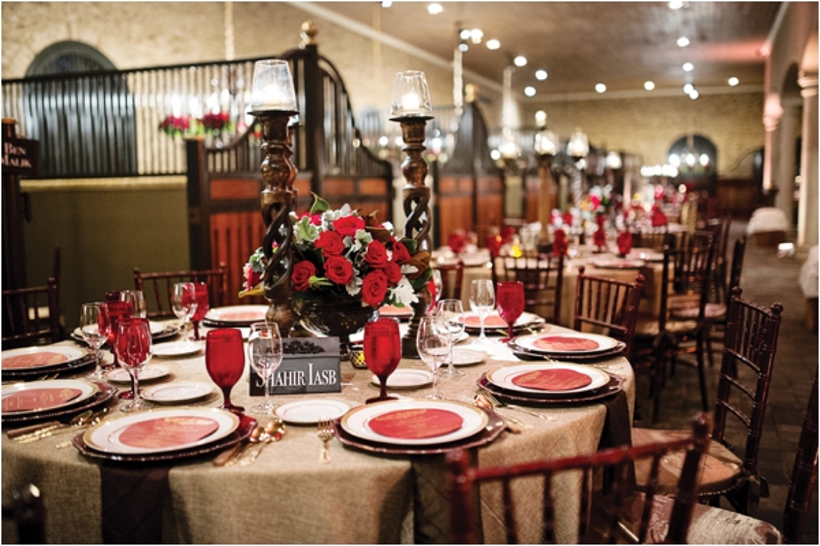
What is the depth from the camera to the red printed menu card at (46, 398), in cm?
180.4
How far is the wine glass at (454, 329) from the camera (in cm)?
202.2
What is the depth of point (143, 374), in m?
2.08
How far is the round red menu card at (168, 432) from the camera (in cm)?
156.2
